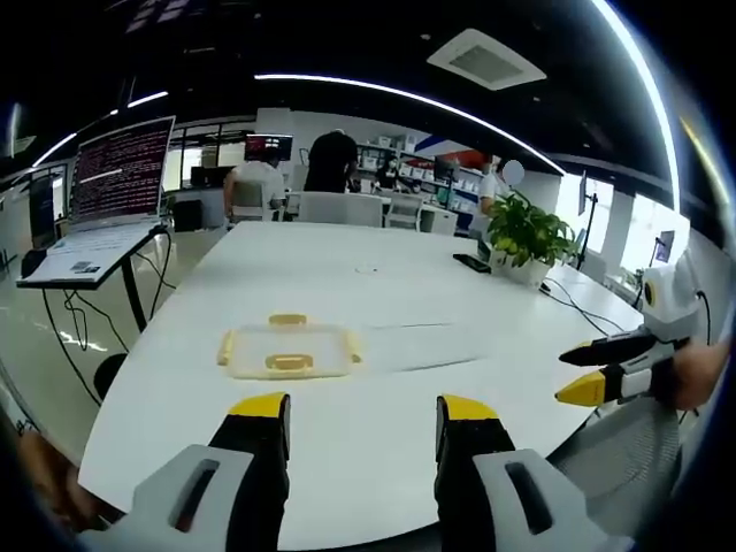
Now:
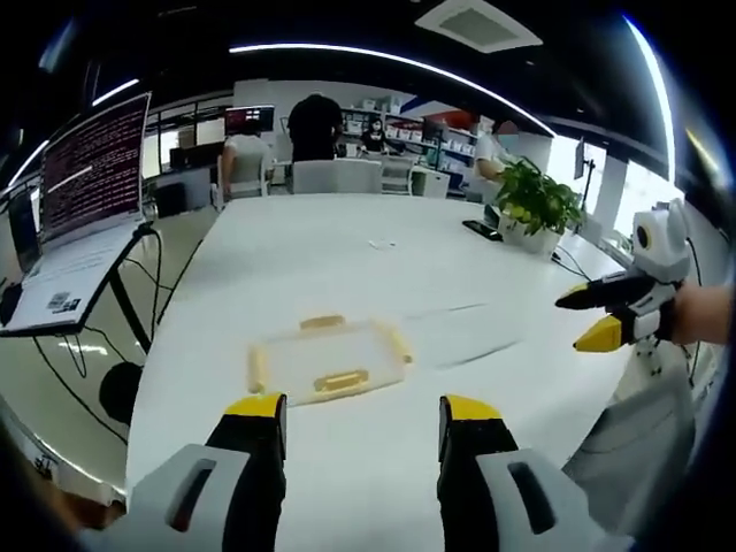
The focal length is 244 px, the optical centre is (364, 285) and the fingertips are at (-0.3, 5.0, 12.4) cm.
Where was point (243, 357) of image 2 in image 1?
[218, 340]
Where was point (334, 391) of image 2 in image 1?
[281, 371]
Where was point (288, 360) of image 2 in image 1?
[253, 345]
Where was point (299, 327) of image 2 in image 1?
[268, 321]
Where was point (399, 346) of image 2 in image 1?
[349, 346]
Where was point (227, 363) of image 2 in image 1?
[204, 342]
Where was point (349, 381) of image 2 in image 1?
[294, 363]
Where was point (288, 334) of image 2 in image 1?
[259, 327]
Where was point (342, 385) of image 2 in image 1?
[288, 367]
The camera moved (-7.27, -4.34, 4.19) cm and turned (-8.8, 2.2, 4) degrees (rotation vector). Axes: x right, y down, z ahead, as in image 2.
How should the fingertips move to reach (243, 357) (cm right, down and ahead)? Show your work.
In image 1: (218, 340)
Lens distortion: large, but it mostly cancels out here
Without the rotation = (218, 340) rotated by (8.8, -2.2, -4) degrees = (212, 313)
Disparity in y = 313 - 357 = -44 px
Pixels from centre = 313 - 285 = 28 px
Depth = (focal length * move down - pixels from centre * move ahead) / disparity = (244 * (-4.34) - 28 * 4.19) / (-44) = (-1058.96 - 117.32) / (-44) = -1176.28 / (-44) = 26.7 cm
Right of the camera ≈ -15.0 cm
Down from the camera ≈ 9.0 cm
Offset = (right, down, depth) - fingertips = (-15.0, 9.0, 26.7) - (-0.3, 5.0, 12.4) = (-14.7, 4.0, 14.3) cm
If I closed now, would that point be between the fingertips? no
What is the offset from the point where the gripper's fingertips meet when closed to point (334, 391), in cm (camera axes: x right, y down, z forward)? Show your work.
In image 1: (281, 371)
Lens distortion: too large to triangulate
Depth by eye ≈ 24.3 cm
Right of the camera ≈ -3.3 cm
Down from the camera ≈ 11.4 cm
Offset = (right, down, depth) - fingertips = (-3.3, 11.4, 24.3) - (-0.3, 5.0, 12.4) = (-3.0, 6.4, 11.9) cm
If I closed now, would that point be between the fingertips? no
